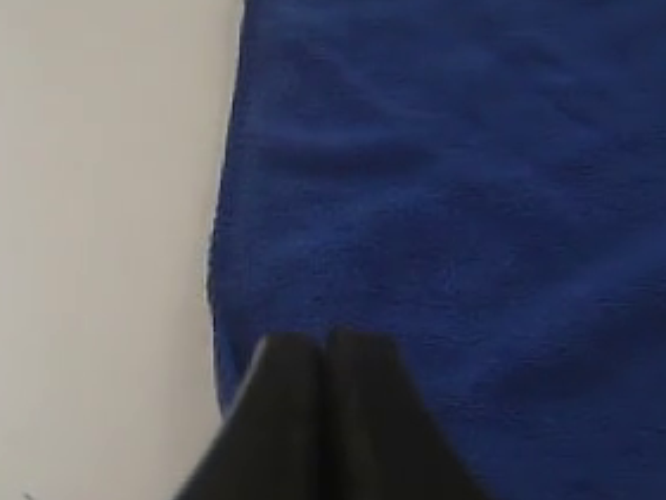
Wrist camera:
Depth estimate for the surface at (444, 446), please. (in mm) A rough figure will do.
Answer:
95 millimeters
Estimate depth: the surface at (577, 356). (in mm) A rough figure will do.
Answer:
273 millimeters
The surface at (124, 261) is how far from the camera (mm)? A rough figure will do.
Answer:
283 millimeters
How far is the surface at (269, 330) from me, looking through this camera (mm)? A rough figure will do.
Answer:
270 millimeters
